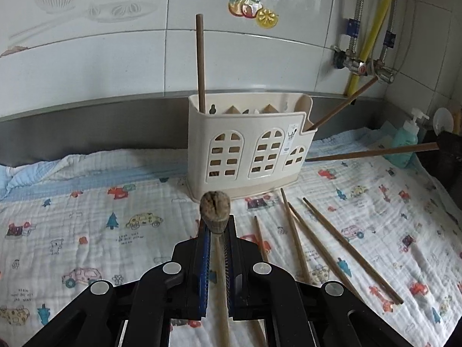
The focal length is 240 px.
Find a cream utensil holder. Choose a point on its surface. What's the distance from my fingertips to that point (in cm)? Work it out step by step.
Where the fingertips would meet: at (217, 223), depth ≈ 13.1 cm
Cream utensil holder: at (250, 149), depth ≈ 30.1 cm
Ahead = object depth - fingertip depth = 30.1 - 13.1 = 17.0 cm
Right of the fingertips ≈ 4.2 cm
Down from the fingertips ≈ -5.2 cm
Total distance = √(ahead² + right² + down²) = √(17.0² + 4.2² + (-5.2)²) = 18.3 cm
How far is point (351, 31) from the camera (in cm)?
38.5
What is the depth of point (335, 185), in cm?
39.8
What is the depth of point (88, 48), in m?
0.290
